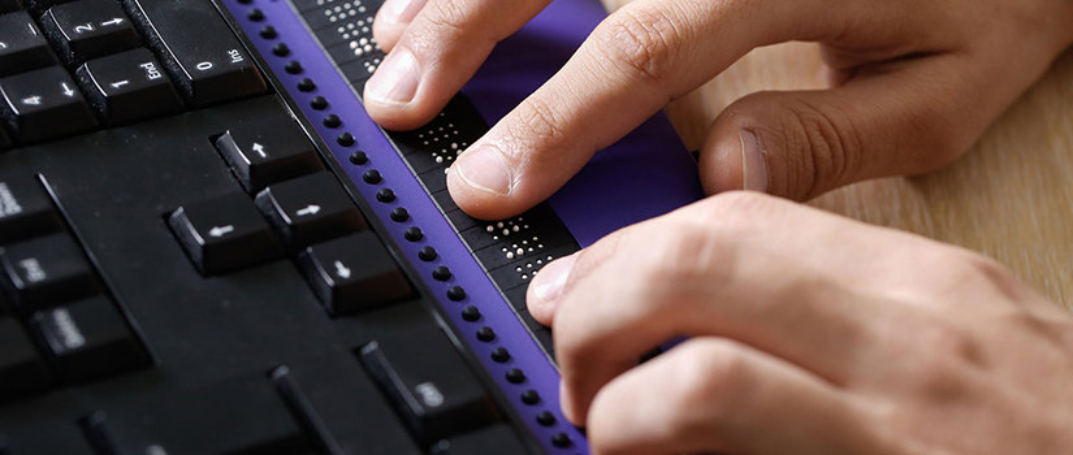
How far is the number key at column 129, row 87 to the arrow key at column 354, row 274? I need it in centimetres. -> 5.3cm
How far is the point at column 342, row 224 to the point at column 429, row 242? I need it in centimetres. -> 2.0cm
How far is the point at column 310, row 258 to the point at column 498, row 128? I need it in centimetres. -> 5.4cm
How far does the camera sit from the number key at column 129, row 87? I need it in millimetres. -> 286mm
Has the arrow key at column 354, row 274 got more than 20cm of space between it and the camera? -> yes
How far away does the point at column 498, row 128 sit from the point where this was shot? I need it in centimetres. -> 31.1cm
